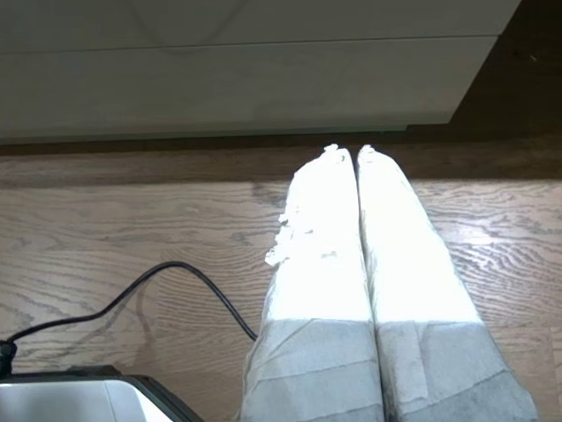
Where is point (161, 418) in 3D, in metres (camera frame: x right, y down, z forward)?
(-0.134, 0.231, 0.617)

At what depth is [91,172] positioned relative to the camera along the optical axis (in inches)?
36.25

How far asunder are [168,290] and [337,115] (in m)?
0.375

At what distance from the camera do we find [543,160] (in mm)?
858

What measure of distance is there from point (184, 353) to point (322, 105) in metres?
0.425

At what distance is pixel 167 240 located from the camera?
883 millimetres

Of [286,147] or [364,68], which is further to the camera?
[286,147]

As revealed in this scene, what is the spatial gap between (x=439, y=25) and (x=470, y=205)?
38.1 centimetres

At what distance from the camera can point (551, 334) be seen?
0.797m

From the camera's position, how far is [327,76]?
2.144 ft

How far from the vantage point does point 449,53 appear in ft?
1.966

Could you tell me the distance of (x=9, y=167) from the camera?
36.79 inches

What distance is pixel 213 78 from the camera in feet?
2.158

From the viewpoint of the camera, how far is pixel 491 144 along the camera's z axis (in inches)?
34.32

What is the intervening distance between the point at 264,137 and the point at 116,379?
1.474ft

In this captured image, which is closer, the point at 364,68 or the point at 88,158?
the point at 364,68

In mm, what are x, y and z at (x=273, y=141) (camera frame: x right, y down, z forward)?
(-13, -115, 905)

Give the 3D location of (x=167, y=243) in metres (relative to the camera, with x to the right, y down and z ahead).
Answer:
(-0.181, 0.052, 0.882)

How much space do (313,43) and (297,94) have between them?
5.00 inches

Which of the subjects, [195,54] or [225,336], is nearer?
[195,54]

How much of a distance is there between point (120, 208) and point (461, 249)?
1.801ft
